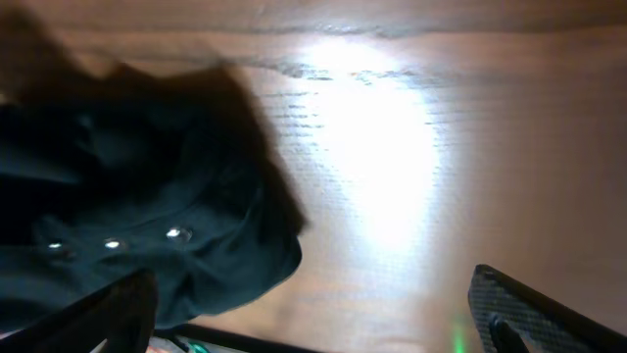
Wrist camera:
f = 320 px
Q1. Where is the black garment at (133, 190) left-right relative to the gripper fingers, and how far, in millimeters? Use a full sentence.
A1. For the fingers to line up with the black garment at (133, 190), the hand should shift 85 mm to the left.

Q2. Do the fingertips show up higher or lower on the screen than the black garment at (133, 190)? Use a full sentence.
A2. The fingertips are lower in the frame.

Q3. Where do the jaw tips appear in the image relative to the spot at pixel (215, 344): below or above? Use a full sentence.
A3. The jaw tips appear above the spot at pixel (215, 344) in the image.

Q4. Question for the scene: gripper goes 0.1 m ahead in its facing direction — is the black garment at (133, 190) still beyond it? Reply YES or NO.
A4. NO.

